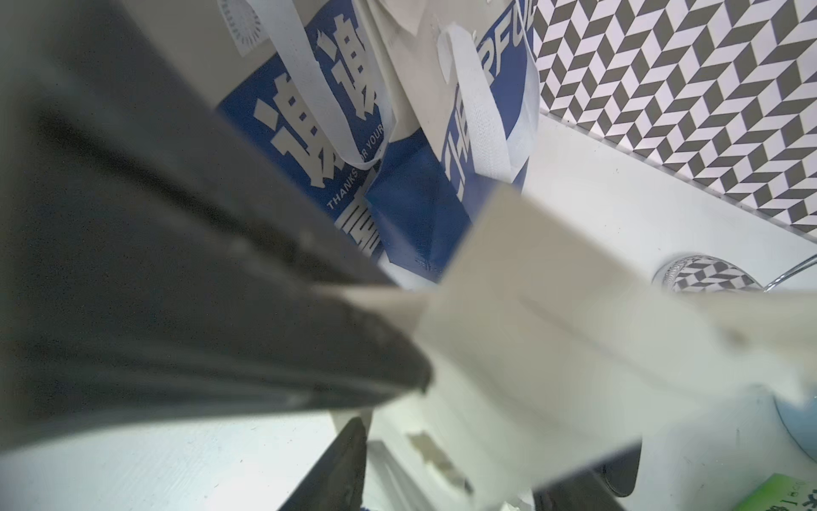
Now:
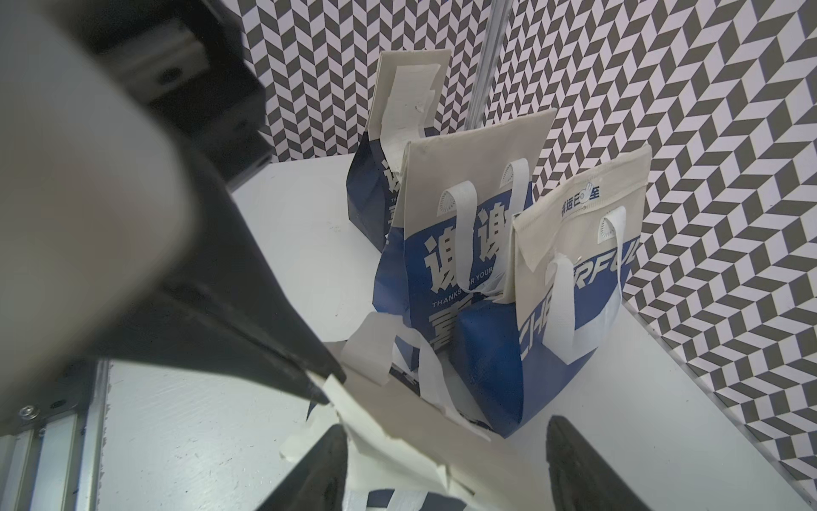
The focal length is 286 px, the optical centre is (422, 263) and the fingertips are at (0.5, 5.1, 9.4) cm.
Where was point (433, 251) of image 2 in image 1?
[279, 126]
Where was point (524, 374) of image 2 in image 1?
[470, 218]
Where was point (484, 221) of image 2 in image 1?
[334, 54]
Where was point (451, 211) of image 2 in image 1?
[263, 41]
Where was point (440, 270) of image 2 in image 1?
[309, 152]
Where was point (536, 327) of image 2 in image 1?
[460, 152]
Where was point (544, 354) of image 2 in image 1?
[483, 184]
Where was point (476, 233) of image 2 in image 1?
[331, 77]
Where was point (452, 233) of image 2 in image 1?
[291, 85]
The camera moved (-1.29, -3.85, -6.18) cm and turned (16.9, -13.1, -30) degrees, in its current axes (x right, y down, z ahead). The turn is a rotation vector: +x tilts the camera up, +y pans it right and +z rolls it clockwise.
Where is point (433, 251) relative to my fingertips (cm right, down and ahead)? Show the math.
Same point in image 1: (279, 126)
Lens distortion: small
With the camera's turn undone = (279, 126) rotated by (-16.9, 13.1, 30) degrees = (414, 193)
Shift in y = 193 − 251 = -58 px
Pixels from centre = 193 − 263 = -70 px
Depth = (focal length × move down − pixels from centre × move ahead) ÷ shift = (286 × (-3.85) − (-70) × (-6.18)) ÷ (-58) = (-1101.1 − 432.6) ÷ (-58) = -1533.7 ÷ (-58) = 26.4 cm
Right of the camera = (x − centre x) × depth ÷ focal length = (433 − 422) × 26.4 ÷ 286 = 1.0 cm
Down from the camera = (y − centre y) × depth ÷ focal length = (251 − 263) × 26.4 ÷ 286 = -1.1 cm
Offset = (right, down, depth) − fingertips = (1.0, -1.1, 26.4) − (0.5, 5.1, 9.4) = (0.5, -6.2, 17.0) cm
Would the fingertips close on that exact spot? no
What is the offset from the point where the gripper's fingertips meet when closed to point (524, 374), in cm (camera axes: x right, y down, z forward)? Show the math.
Same point in image 1: (470, 218)
Lens distortion: small, but non-square pixels can throw off triangulation
Estimated depth ≈ 26.2 cm
Right of the camera ≈ 9.2 cm
Down from the camera ≈ 9.5 cm
Offset = (right, down, depth) − fingertips = (9.2, 9.5, 26.2) − (0.5, 5.1, 9.4) = (8.7, 4.4, 16.8) cm
Would the fingertips close on that exact spot? no
